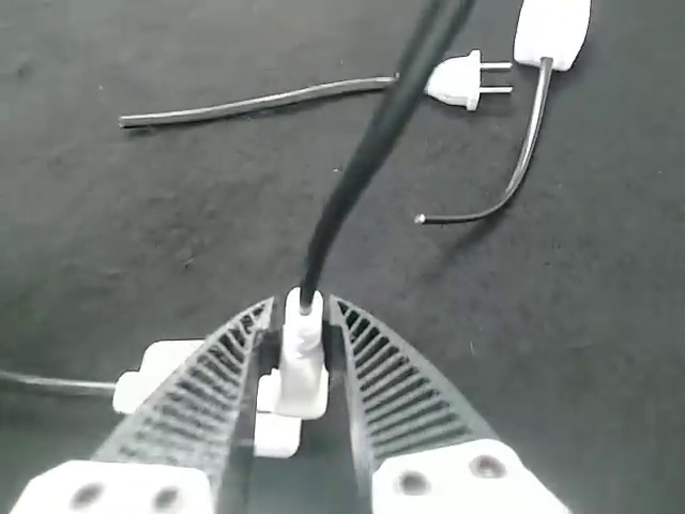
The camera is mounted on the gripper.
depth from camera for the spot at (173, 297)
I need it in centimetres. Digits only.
17.8
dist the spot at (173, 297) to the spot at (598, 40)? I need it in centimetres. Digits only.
24.5
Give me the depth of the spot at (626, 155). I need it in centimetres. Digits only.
21.3
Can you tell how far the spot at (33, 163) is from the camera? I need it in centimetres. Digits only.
21.1
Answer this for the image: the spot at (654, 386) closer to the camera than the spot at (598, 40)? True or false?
true
